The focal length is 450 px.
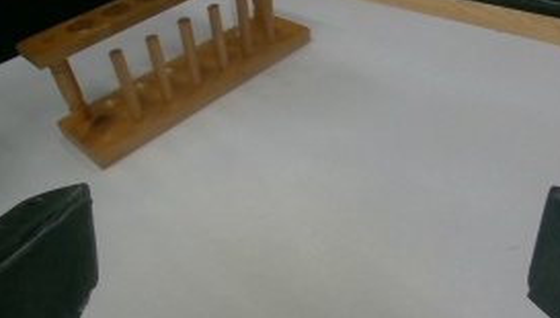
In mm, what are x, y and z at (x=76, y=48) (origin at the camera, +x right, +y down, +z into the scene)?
(-142, -78, 310)

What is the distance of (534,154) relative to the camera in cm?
30.8

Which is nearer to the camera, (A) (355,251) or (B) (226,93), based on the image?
(A) (355,251)

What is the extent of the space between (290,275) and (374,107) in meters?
0.170

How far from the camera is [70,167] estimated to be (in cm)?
33.7

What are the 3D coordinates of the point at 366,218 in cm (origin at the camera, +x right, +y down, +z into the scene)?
(5.3, 3.7, 27.8)

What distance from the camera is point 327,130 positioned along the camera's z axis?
0.346m

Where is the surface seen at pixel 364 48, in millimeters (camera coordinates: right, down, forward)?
(80, -106, 433)

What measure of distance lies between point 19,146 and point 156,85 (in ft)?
0.406

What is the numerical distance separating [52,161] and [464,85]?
33.9cm

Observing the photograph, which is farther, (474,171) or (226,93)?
(226,93)

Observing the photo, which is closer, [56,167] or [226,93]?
[56,167]

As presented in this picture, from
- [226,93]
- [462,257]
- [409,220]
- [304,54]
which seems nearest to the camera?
[462,257]

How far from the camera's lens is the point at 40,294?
0.067 meters

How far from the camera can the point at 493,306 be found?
0.747ft

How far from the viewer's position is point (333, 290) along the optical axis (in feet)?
0.793

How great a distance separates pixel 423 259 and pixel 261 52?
24.4cm

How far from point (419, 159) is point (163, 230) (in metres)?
0.181

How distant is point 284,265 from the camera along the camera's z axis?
0.256m

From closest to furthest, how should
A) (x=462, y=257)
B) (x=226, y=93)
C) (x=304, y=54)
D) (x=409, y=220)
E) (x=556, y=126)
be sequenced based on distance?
1. (x=462, y=257)
2. (x=409, y=220)
3. (x=556, y=126)
4. (x=226, y=93)
5. (x=304, y=54)

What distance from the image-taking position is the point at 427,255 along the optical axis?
25.4cm

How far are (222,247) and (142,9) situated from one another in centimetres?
19.3

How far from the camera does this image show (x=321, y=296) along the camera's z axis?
23.9 cm
